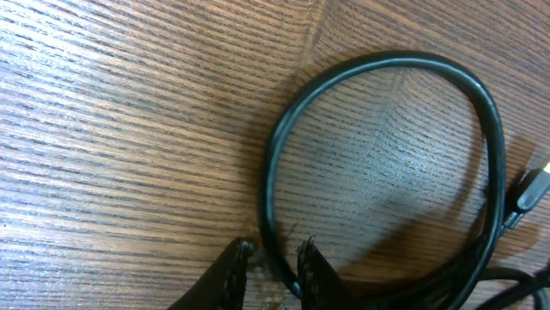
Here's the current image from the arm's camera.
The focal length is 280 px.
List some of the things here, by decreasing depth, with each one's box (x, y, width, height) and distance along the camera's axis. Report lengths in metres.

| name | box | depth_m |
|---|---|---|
| black cable | [259, 51, 246, 258] | 0.128 |
| black USB connector | [501, 163, 49, 72] | 0.124 |

